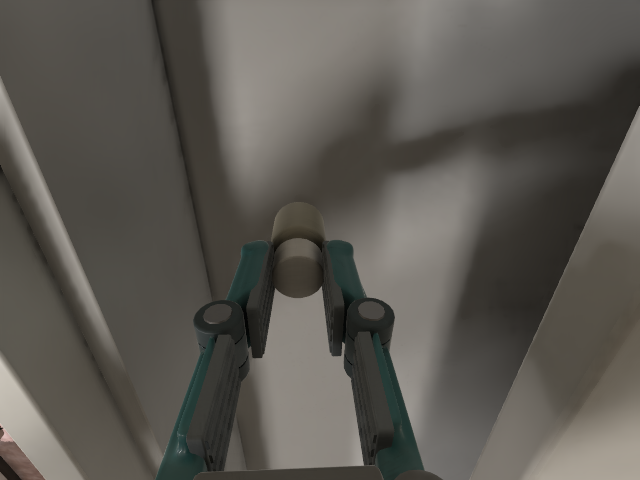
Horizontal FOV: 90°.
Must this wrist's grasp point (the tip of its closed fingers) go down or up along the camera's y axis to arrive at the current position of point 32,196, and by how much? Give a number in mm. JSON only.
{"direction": "up", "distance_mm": 33}

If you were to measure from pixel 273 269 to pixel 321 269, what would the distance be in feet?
0.065

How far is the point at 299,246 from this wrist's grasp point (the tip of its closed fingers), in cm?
1.5

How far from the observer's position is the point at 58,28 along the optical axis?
0.115 meters

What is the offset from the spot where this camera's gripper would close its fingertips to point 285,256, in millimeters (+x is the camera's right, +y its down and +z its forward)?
(-5, -11, -3)

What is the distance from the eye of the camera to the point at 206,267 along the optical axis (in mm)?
274

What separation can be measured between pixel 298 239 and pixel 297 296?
2.5 centimetres

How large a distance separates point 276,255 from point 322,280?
0.023m

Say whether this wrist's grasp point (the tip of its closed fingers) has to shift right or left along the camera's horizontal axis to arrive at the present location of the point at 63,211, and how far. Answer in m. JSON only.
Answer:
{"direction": "left", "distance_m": 0.083}

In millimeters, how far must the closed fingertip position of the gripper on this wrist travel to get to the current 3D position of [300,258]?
11

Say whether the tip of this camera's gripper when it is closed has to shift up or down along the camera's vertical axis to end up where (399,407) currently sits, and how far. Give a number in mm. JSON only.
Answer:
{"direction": "down", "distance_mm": 24}

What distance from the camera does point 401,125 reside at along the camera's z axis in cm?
22.3

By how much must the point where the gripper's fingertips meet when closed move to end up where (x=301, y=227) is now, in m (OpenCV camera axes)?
(0.001, -0.024, 0.013)

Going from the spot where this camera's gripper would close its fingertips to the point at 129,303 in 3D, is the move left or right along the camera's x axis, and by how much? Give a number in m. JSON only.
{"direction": "left", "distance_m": 0.083}

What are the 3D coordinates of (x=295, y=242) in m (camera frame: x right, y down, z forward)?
(-0.011, 0.001, 0.140)

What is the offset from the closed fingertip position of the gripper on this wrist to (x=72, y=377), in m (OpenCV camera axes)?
(-0.094, 0.040, 0.000)

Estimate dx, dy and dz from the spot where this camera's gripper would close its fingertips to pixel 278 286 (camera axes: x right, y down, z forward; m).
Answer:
(-0.008, 0.002, 0.002)

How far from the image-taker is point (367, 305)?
0.337 feet

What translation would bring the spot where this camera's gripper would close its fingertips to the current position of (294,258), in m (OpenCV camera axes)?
(-0.001, -0.010, -0.004)

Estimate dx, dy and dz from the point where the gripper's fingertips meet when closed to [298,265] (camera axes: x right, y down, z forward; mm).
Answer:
(0, -7, -2)
